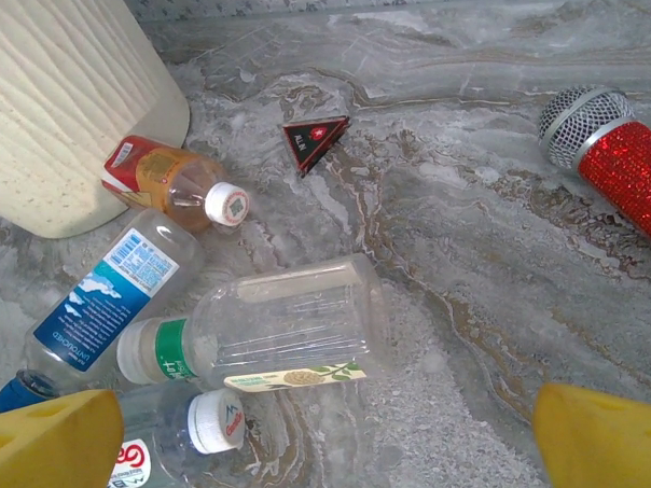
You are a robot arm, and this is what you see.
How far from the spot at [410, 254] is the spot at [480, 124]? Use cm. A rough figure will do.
12 centimeters
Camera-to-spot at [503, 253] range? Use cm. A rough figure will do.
26 centimeters
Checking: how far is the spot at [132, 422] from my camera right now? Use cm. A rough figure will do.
22 centimeters
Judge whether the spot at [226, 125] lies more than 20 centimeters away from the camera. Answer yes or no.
yes
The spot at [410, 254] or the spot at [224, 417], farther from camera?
the spot at [410, 254]
